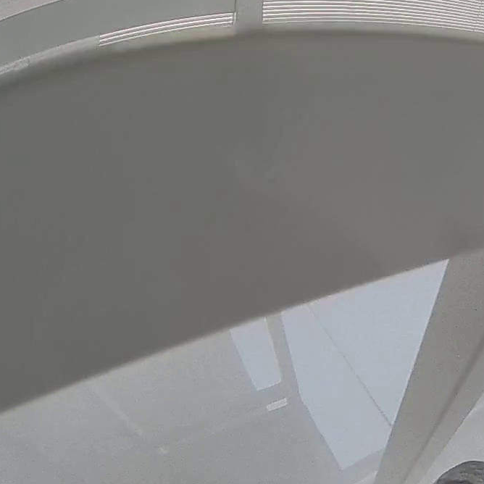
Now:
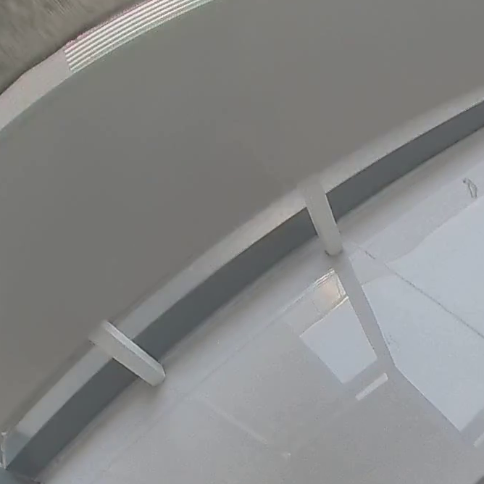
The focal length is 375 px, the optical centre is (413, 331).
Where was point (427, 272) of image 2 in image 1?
[347, 324]
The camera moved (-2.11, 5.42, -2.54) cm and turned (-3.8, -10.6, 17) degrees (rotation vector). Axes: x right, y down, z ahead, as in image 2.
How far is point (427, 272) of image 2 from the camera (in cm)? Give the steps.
In image 1: (347, 324)
Lens distortion: small
With the camera's turn undone = (347, 324) rotated by (3.8, 10.6, -17) degrees = (413, 309)
Shift in y = 309 - 272 = 37 px
Pixels from centre = 309 - 331 = -22 px
Depth = (focal length · move down - pixels from centre · move ahead) / shift = (375 · 5.42 - (-22) · (-2.54)) / 37 = (2032.5 - 55.88) / 37 = 1976.62 / 37 = 53.4 cm
